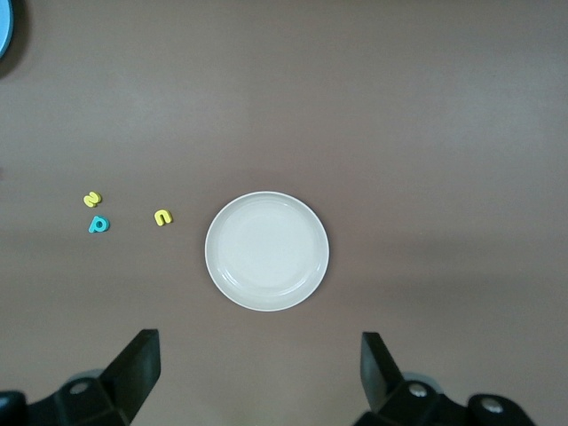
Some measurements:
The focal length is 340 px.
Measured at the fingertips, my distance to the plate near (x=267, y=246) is 40 centimeters.
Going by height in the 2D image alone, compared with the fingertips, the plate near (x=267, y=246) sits higher.
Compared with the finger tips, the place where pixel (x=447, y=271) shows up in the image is higher.
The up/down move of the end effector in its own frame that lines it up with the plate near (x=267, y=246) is 4 centimeters down.
